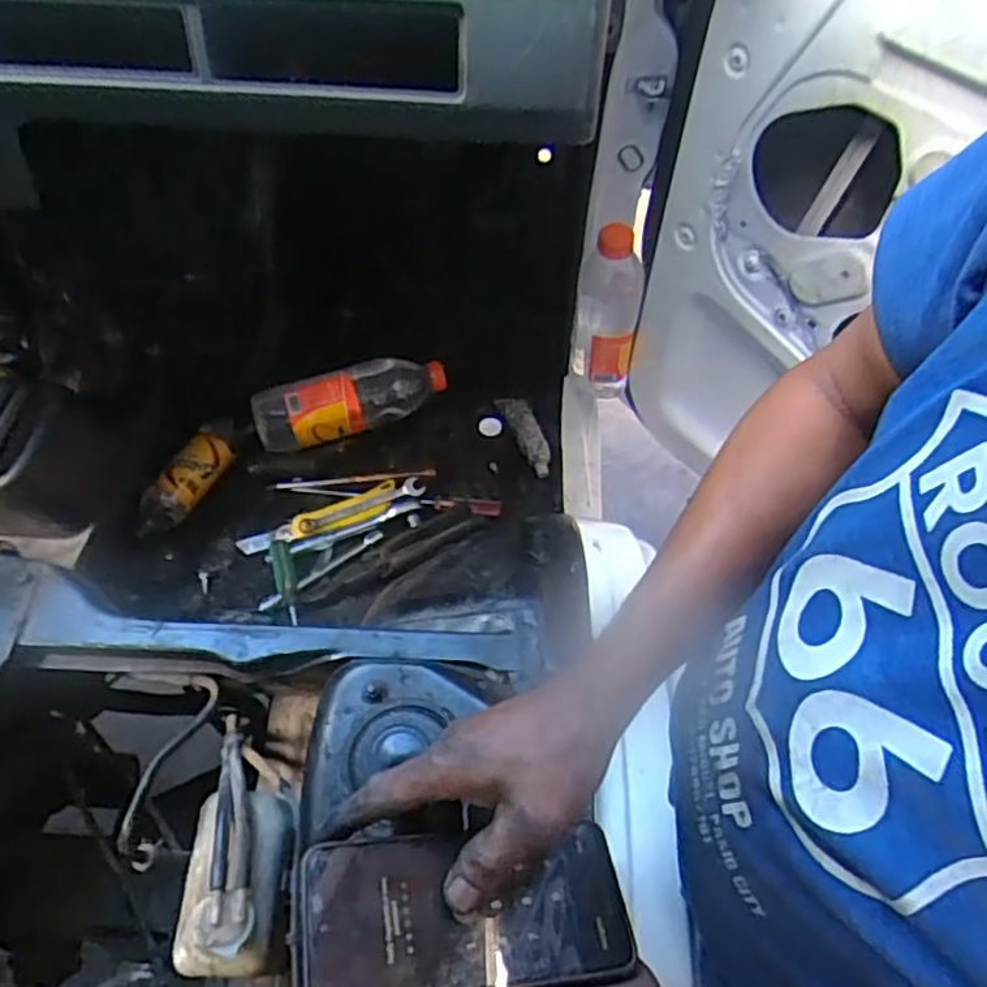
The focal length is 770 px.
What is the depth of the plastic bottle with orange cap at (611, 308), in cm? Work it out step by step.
Edges: (620, 221), (596, 392)
True span ≈ 21.3 cm
Apparent span = √((620 − 596)² + (392 − 221)²) = 173 px
Depth = focal length × true span / apparent span = 770 × 21.3 / 173 = 94.8 cm
